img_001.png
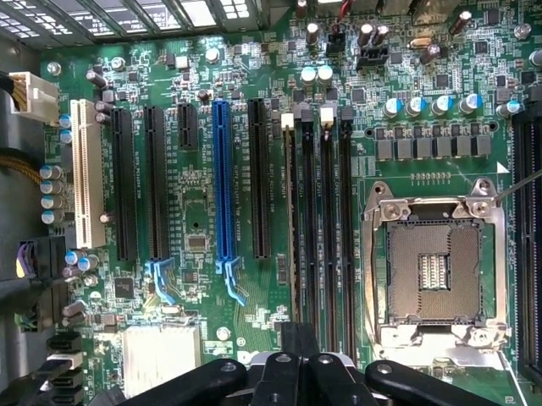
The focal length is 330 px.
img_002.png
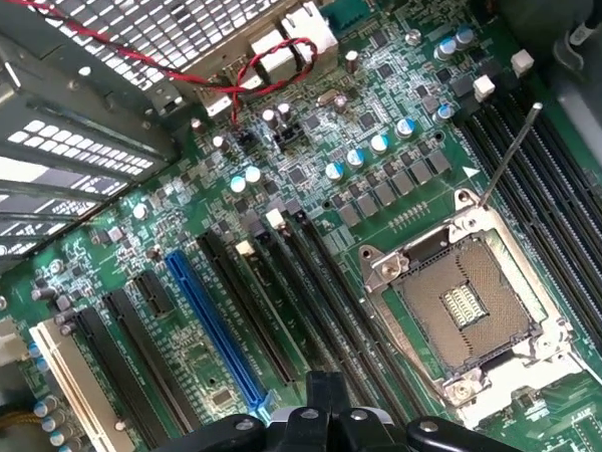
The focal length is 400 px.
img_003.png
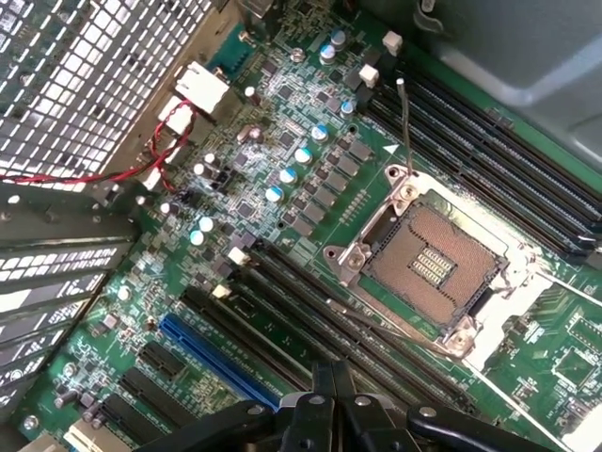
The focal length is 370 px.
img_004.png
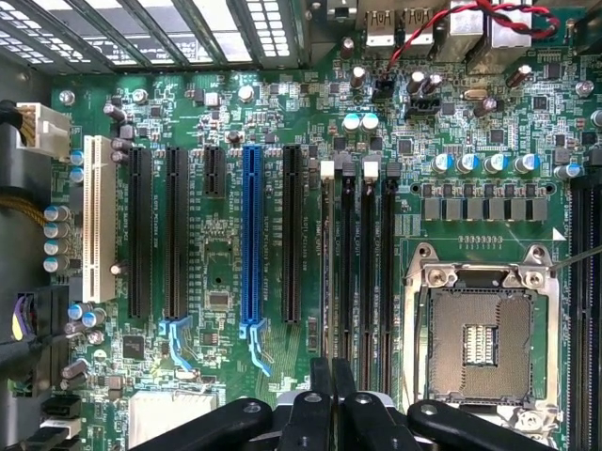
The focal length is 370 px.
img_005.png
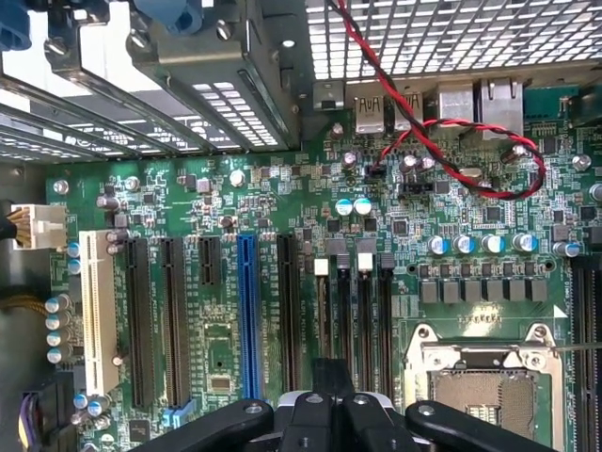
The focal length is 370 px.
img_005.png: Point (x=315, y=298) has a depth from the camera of 8 in.
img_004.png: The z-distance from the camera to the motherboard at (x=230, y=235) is 8 in.
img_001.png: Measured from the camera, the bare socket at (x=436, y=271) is 7 in away.
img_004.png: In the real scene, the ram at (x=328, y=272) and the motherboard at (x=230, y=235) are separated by 2 in, point to point.
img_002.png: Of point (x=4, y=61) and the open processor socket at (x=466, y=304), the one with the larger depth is the open processor socket at (x=466, y=304).
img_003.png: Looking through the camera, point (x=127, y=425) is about 8 in away.
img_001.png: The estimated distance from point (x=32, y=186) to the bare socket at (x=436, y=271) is 10 in.
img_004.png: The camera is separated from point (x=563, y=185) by 7 in.
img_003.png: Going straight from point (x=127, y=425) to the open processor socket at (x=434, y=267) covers 8 in.
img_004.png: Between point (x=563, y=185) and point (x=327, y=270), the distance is 5 in.
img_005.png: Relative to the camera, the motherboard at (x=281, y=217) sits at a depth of 8 in.
